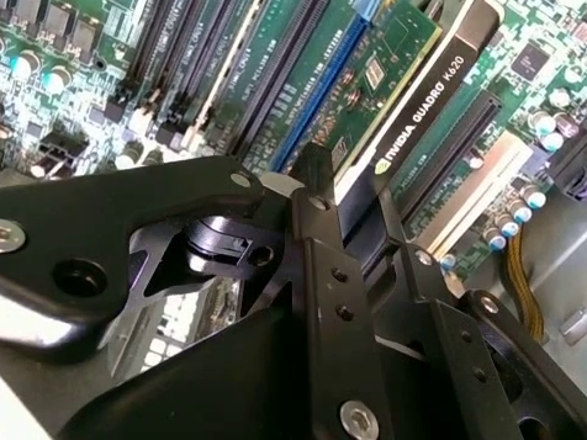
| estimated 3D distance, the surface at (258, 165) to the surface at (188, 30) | 6.2 centimetres |
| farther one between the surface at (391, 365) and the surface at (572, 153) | the surface at (572, 153) |
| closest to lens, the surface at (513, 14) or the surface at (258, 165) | the surface at (513, 14) |
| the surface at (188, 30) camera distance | 18.3 centimetres |
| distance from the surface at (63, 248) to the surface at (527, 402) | 8.9 centimetres |
